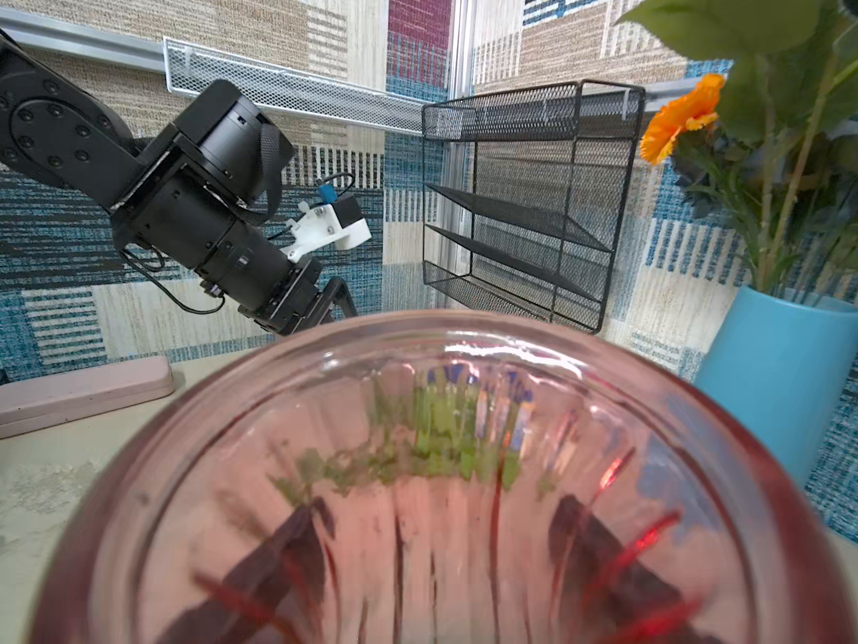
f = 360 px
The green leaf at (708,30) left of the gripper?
No.

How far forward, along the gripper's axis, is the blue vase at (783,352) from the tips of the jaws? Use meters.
0.154

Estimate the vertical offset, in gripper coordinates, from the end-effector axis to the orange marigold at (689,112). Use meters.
up 0.094

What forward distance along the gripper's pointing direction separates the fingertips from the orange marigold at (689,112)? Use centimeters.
26.0

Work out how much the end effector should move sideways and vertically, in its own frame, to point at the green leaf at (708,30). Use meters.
right 0.150; up 0.130

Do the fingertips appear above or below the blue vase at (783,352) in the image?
Below.

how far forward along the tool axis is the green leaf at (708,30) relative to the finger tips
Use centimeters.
17.9

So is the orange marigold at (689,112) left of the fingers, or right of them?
right

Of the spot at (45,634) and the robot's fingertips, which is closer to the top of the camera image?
The robot's fingertips.

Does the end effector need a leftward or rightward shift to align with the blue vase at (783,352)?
right

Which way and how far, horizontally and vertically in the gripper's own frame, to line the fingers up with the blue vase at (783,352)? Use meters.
right 0.247; down 0.049

